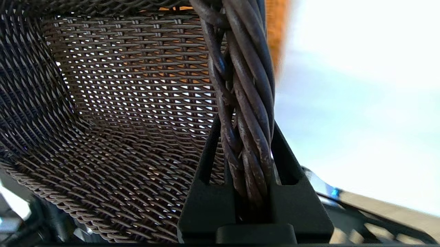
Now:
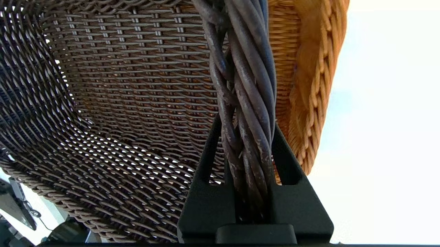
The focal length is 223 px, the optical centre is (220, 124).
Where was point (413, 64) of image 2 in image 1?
[349, 32]
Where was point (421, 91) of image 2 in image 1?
[356, 50]
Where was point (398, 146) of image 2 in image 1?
[346, 94]
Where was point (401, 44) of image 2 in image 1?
[340, 18]
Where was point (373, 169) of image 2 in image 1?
[331, 115]
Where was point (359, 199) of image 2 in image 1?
[323, 143]
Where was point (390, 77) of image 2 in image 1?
[336, 41]
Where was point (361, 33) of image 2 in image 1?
[315, 11]
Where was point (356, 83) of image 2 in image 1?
[315, 48]
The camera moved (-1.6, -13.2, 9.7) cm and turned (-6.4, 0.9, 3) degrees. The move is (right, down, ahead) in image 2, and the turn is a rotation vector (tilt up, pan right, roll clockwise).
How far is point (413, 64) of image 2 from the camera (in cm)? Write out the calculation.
Same point in image 1: (349, 32)
Lens distortion: small
Without the rotation = (349, 32) rotated by (6.4, -0.9, -3) degrees = (346, -5)
Parallax in y = -5 - 64 = -69 px
Pixels from centre = -5 - 124 = -129 px
Depth = (focal length * move down - pixels from centre * move ahead) / parallax = (223 * (-13.2) - (-129) * 9.7) / (-69) = (-2943.6 - (-1251.3)) / (-69) = -1692.3 / (-69) = 24.5 cm
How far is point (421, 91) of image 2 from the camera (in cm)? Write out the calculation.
Same point in image 1: (356, 50)
Lens distortion: small
Without the rotation = (356, 50) rotated by (6.4, -0.9, -3) degrees = (353, 15)
Parallax in y = 15 - 91 = -76 px
Pixels from centre = 15 - 124 = -109 px
Depth = (focal length * move down - pixels from centre * move ahead) / parallax = (223 * (-13.2) - (-109) * 9.7) / (-76) = (-2943.6 - (-1057.3)) / (-76) = -1886.3 / (-76) = 24.8 cm
